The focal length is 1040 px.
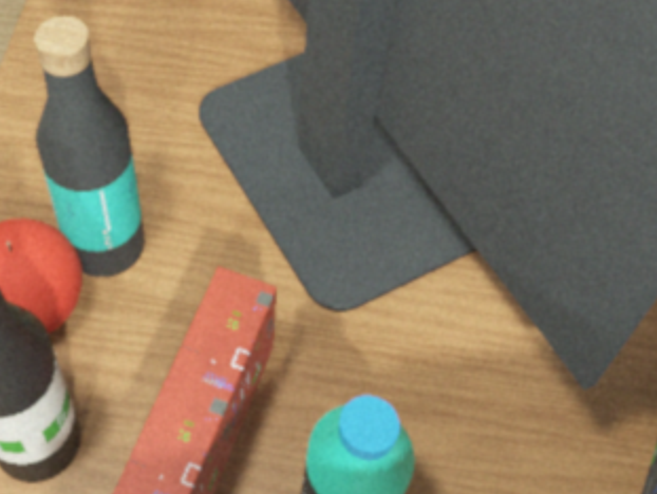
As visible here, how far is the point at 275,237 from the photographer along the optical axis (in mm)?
767

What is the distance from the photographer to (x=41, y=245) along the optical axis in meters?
0.675

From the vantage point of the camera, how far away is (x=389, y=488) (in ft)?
1.886

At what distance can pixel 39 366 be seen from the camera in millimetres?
560

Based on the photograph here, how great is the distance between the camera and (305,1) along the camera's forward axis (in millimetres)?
741

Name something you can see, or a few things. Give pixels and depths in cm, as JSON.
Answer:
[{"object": "bottle", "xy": [87, 155], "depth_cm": 62.4}, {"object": "monitor", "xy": [476, 1], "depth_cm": 54.5}, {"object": "box", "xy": [182, 448], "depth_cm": 59.7}]

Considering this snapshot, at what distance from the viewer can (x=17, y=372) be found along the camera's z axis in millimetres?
547

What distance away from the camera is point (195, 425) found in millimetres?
605

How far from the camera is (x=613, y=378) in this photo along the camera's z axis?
0.742 meters
